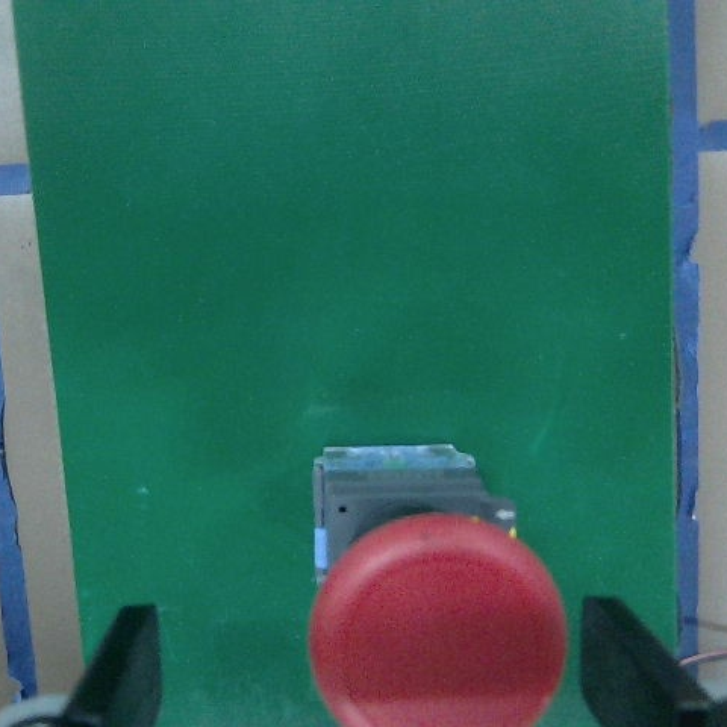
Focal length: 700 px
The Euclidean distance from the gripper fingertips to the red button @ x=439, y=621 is 0.038 metres.
